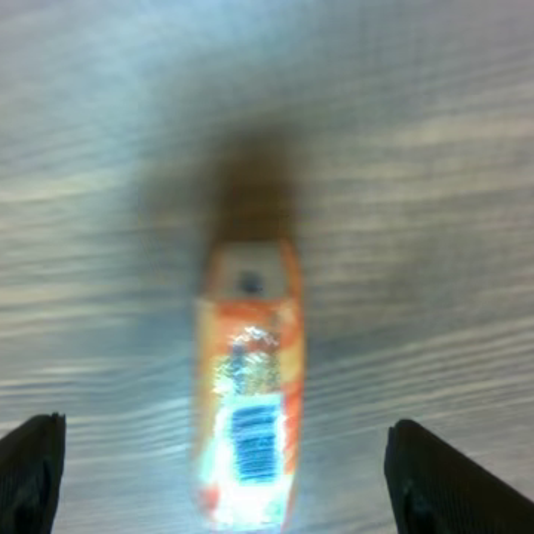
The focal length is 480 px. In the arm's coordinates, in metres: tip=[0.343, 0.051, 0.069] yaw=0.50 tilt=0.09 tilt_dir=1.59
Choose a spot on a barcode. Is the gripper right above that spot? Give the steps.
Barcode: at (254, 420)
Where the gripper would land: (224, 371)
Error right in the image ≈ 0.008 m
Error up in the image ≈ -0.015 m
Image right, in the arm's axes = (cos(yaw), sin(yaw)) = (cos(0.50), sin(0.50)) = (0.878, 0.479)
Image up, in the arm's axes = (-sin(yaw), cos(yaw)) = (-0.479, 0.878)
Move = error right × image right + error up × image up = 0.008 × (0.878, 0.479) + (-0.015) × (-0.479, 0.878) = (0.014, -0.009) m
Goal = tip + move = (0.343, 0.051) + (0.014, -0.009) = (0.357, 0.042) m
Length of the move = √(0.014² + (-0.009)²) = 0.017 m
Lined up (within 0.02 m)? 0.017 < 0.02, so yes
